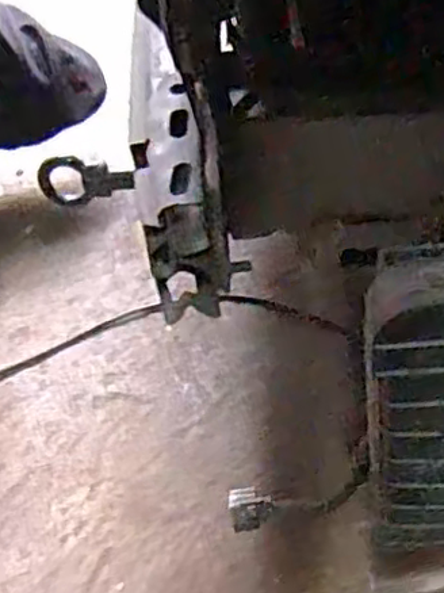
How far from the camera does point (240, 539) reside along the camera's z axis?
87.7 cm

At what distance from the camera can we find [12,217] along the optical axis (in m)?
1.348

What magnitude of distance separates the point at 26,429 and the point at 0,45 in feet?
1.862

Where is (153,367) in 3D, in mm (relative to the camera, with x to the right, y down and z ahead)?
(-94, 102, 1095)

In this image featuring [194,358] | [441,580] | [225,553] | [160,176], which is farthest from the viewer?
[194,358]

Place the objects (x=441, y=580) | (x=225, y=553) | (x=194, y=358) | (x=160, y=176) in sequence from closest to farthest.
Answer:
(x=441, y=580)
(x=160, y=176)
(x=225, y=553)
(x=194, y=358)

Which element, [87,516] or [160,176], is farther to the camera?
[87,516]

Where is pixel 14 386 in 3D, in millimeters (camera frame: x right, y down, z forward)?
(-281, 127, 1081)

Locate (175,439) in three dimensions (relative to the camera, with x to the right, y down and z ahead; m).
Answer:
(-0.060, 0.186, 0.994)

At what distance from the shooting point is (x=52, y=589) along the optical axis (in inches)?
34.09

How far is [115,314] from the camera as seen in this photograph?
3.910 feet

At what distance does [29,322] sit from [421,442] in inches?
37.56

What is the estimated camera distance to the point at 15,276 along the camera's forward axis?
1.254m

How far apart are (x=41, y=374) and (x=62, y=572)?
0.305 m

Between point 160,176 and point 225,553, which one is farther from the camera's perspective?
point 225,553

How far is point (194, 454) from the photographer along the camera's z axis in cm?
97.5

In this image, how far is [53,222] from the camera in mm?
1333

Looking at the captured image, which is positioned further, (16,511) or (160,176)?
(16,511)

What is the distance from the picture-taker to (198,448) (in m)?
0.979

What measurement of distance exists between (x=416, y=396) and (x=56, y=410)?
82.2 cm

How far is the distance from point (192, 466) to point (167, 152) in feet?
1.569

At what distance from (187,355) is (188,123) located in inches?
21.18

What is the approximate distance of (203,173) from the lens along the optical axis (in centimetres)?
58.3
